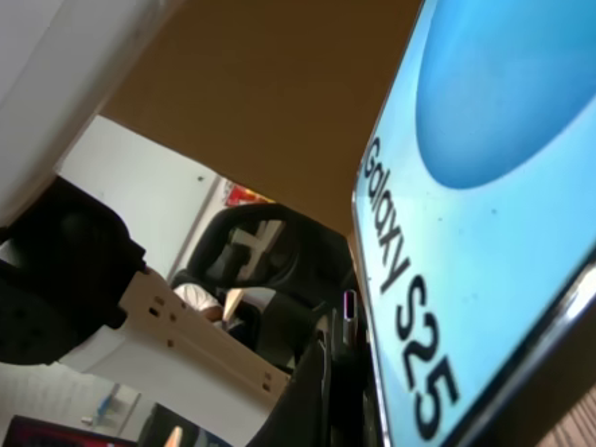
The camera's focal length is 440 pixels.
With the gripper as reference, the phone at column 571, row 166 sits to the right.
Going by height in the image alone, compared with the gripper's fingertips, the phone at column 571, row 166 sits higher.
